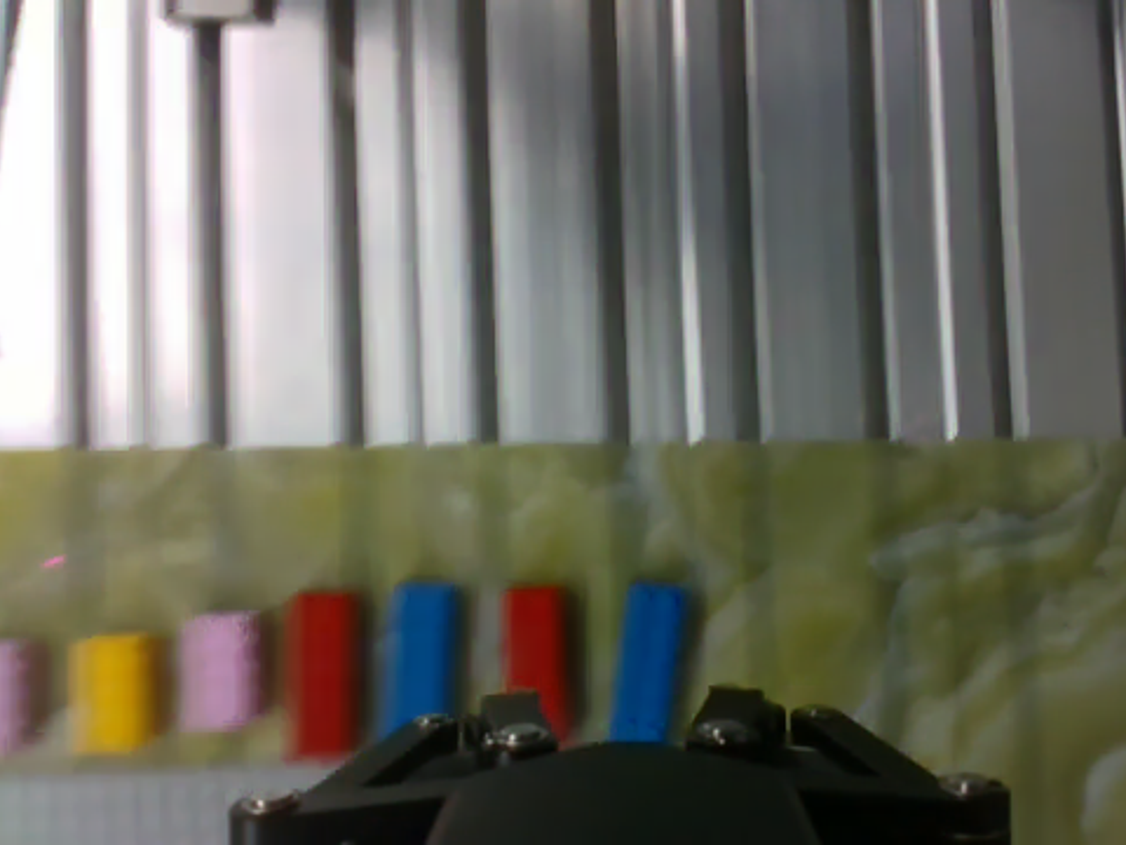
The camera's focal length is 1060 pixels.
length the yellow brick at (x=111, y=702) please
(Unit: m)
I'd put the yellow brick at (x=111, y=702) at 0.032 m.
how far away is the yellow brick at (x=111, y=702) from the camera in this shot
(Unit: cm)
It's about 29.9 cm away.
